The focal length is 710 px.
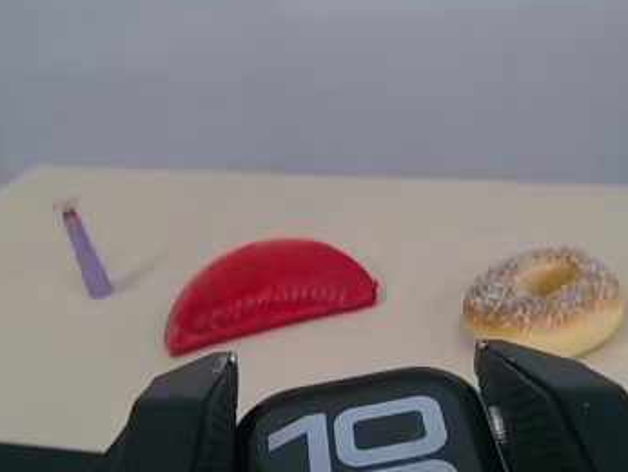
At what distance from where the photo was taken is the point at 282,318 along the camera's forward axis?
458 millimetres

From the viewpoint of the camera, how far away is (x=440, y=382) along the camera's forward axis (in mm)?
93

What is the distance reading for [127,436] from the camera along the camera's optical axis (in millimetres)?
73

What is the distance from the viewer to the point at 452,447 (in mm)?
85

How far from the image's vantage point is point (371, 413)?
9.1cm

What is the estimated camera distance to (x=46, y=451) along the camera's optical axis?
0.13 metres

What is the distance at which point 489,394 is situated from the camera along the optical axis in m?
0.10

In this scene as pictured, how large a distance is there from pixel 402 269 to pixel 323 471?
41.7 centimetres

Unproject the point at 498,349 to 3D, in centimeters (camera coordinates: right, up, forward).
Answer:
(2.5, -1.6, 9.7)

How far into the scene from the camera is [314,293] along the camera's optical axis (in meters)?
0.46

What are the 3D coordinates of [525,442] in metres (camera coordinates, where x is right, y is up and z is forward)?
(0.025, -0.024, 0.083)

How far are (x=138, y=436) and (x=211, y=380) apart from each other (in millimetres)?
15

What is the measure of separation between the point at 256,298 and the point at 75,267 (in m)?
0.21

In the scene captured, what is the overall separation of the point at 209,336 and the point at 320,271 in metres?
0.08

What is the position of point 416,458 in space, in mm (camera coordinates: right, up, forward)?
(12, -27, 85)

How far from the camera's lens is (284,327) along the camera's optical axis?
46.2 centimetres
